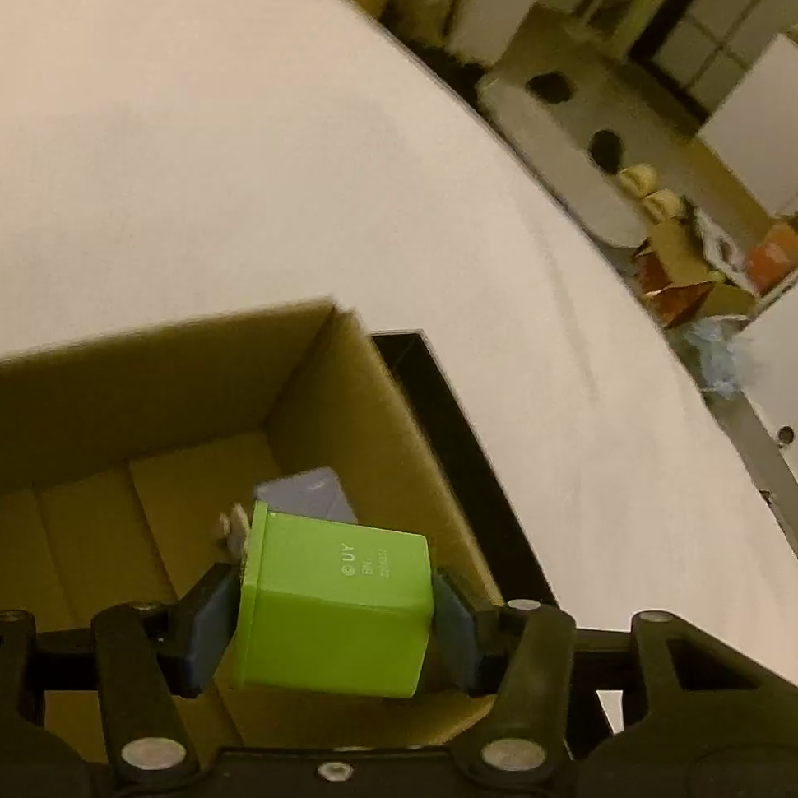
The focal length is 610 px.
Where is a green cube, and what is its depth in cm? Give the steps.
Position in the image: (336, 613)
Endpoints: (241, 592), (431, 625)
Span in pixels = √((431 − 241)² + (625 − 592)²) = 193 px
True span ≈ 3.9 cm
Depth = focal length × true span / span in pixels = 610 × 3.9 / 193 = 12.3 cm
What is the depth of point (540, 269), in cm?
43.7
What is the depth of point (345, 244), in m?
0.374
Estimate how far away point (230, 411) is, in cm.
25.1
